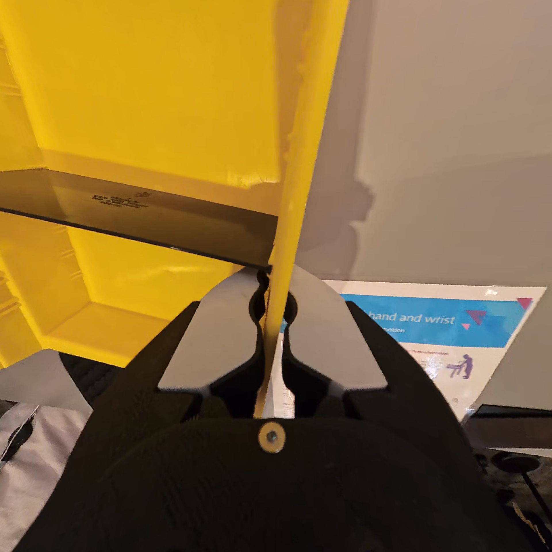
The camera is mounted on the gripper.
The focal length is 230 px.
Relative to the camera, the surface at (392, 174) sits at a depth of 15.2 centimeters.
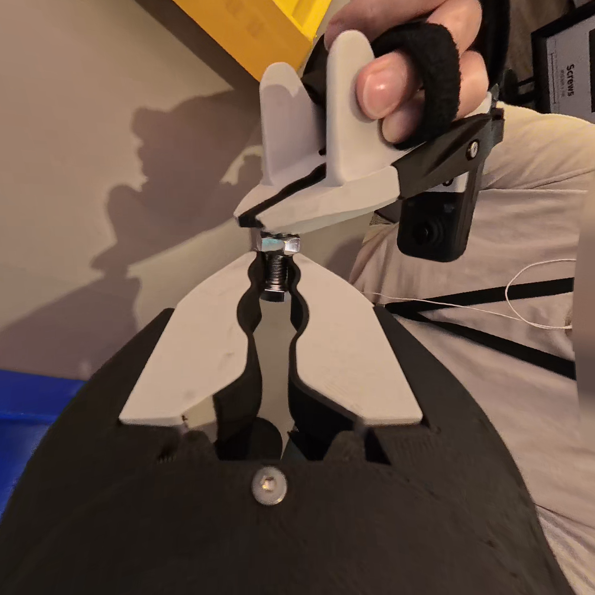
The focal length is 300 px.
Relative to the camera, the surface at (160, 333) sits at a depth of 8.4 centimeters.
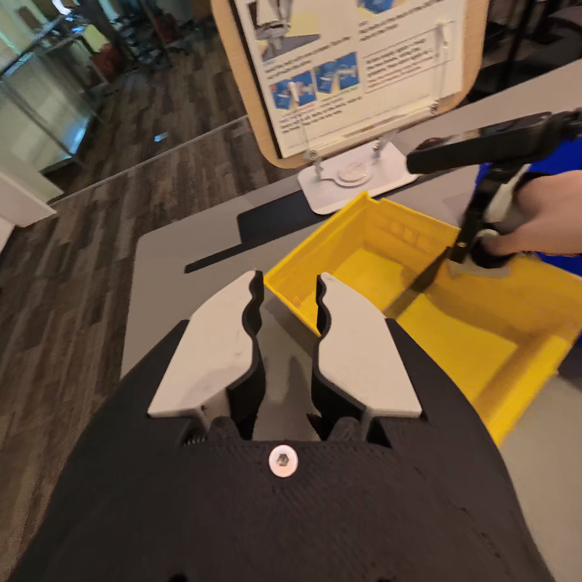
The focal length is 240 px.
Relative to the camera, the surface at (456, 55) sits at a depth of 34.3 centimeters.
